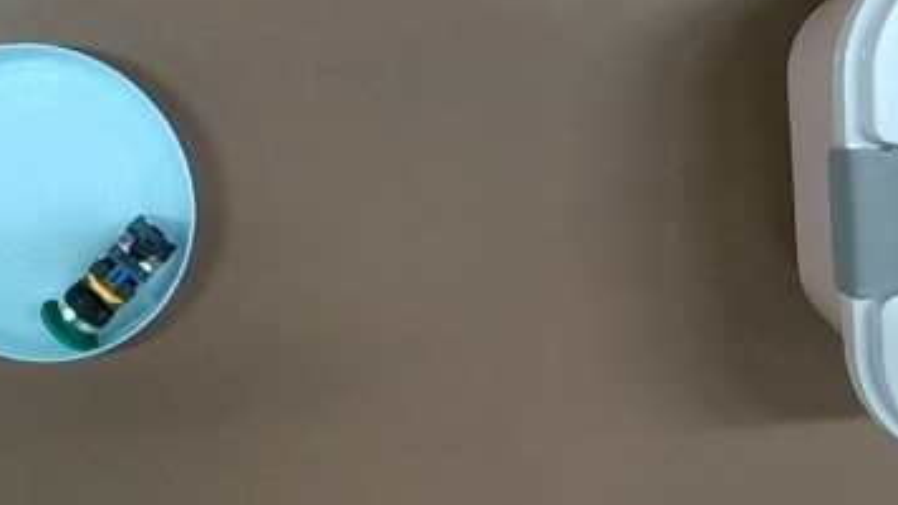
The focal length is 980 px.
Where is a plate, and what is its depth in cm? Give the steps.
Pixel: (18, 157)
Opposite edges: (36, 46), (36, 359)
Apparent size = 359 − 46 = 313 px
Actual size ≈ 18.2 cm
Depth = focal length × actual size / apparent size = 980 × 18.2 / 313 = 57.0 cm
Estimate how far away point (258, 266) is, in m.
0.576
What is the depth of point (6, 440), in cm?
59.9
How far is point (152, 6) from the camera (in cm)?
55.3
